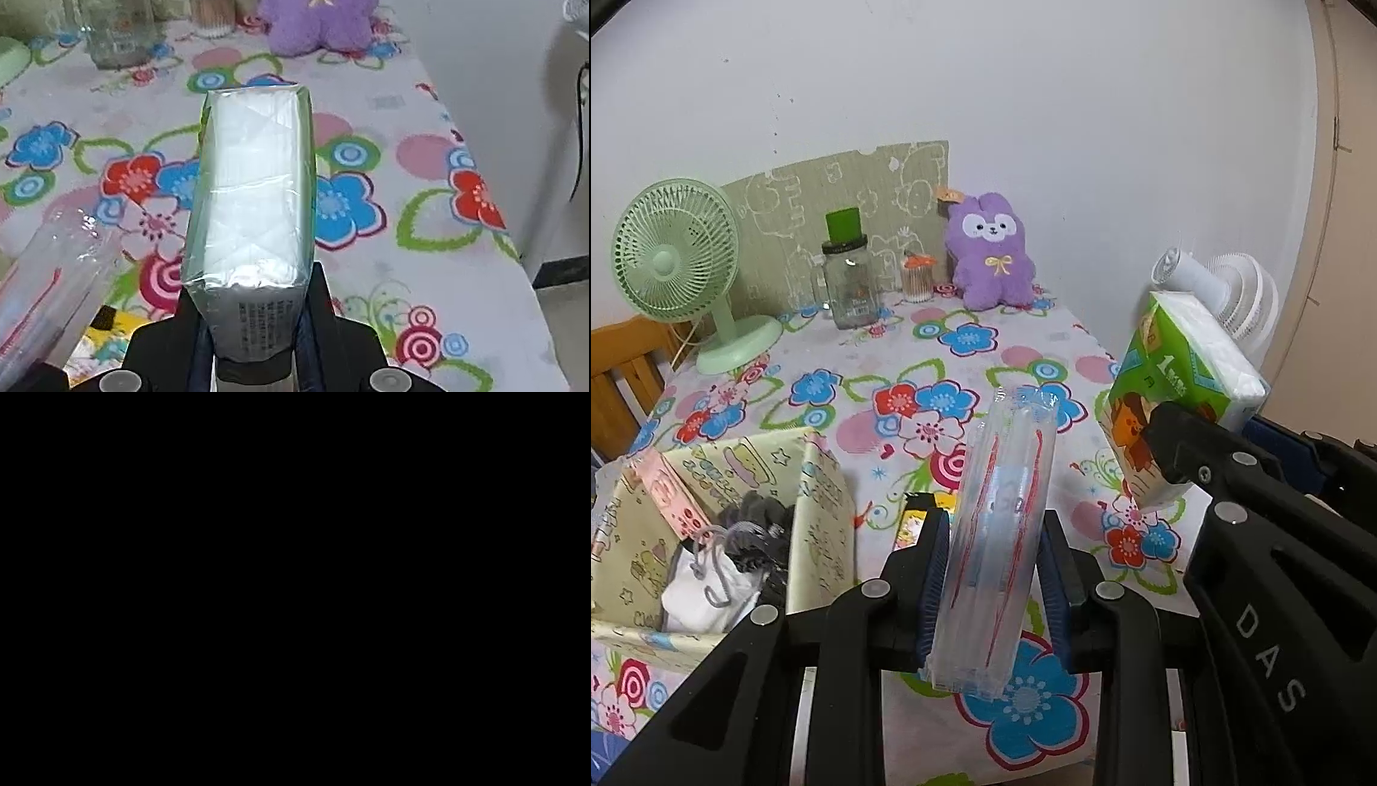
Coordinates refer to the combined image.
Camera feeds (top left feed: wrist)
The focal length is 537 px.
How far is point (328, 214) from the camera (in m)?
0.390
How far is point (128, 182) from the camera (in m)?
0.446
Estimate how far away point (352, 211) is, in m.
0.390
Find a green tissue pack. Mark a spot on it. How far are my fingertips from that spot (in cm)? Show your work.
Where the fingertips would meet: pixel (254, 291), depth ≈ 12.9 cm
Green tissue pack: pixel (256, 210), depth ≈ 10.1 cm
Forward = object depth - fingertip depth = 10.1 - 12.9 = -2.8 cm
Right of the fingertips ≈ 0.0 cm
Down from the fingertips ≈ -2.4 cm
Distance = √(forward² + right² + down²) = √((-2.8)² + 0.0² + (-2.4)²) = 3.7 cm
